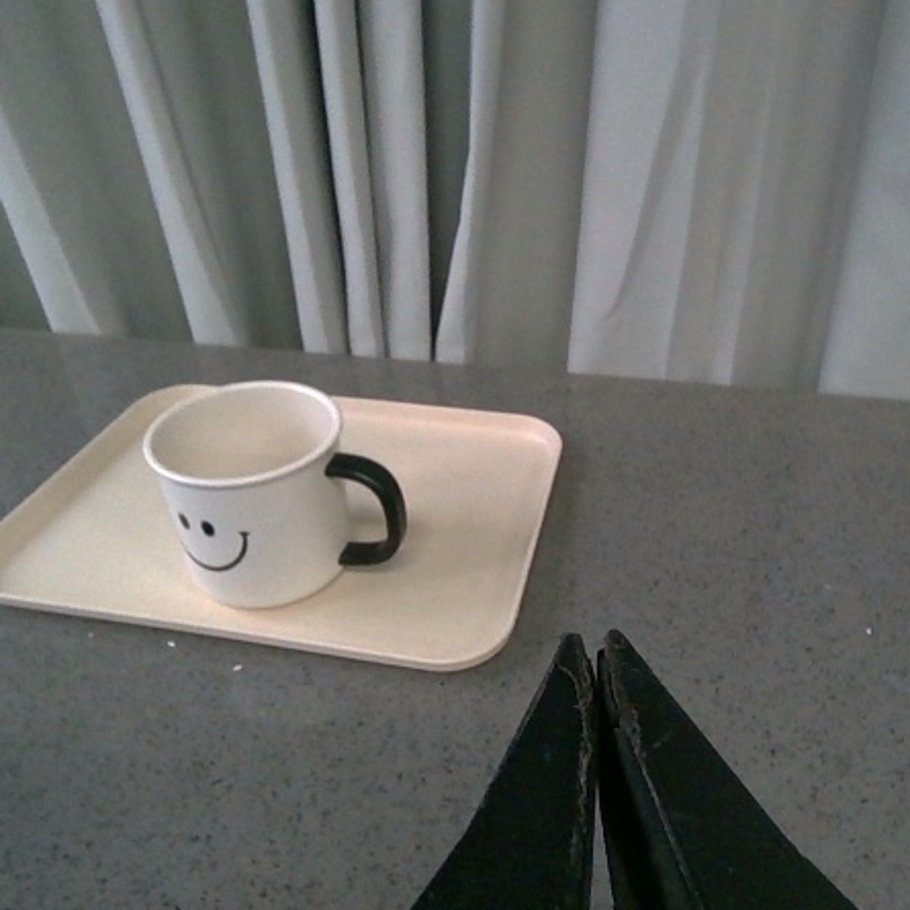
Looking at the picture, what's the actual width of the mug?
a) 19 cm
b) 9 cm
b) 9 cm

Where along the depth axis is the mug, counting from the camera?
a) 39 cm
b) 79 cm
a) 39 cm

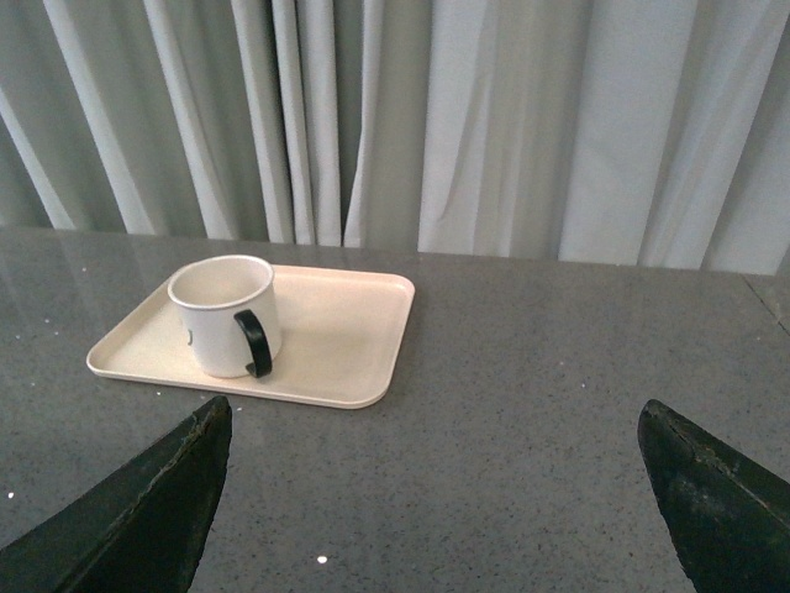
Where along the depth axis is the mug, counting from the camera?
a) 59 cm
b) 115 cm
c) 82 cm
d) 42 cm
d) 42 cm

